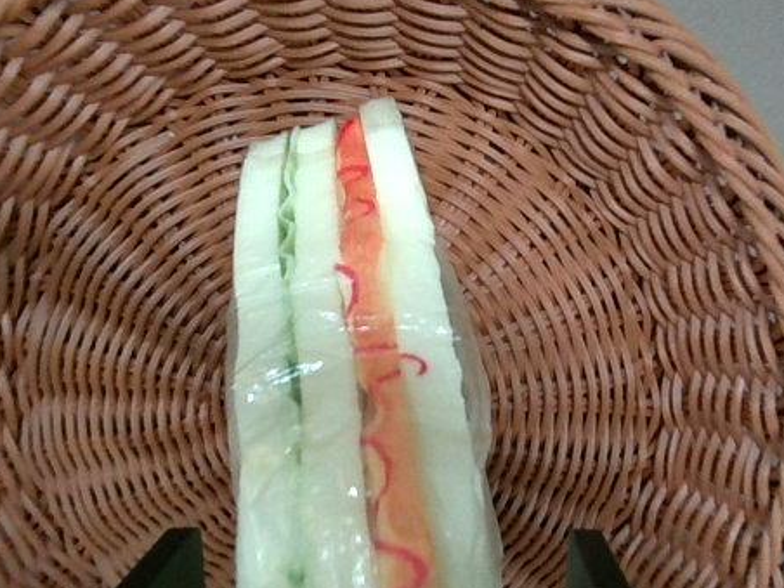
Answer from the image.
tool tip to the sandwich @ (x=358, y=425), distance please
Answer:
My estimate: 1.7 inches.
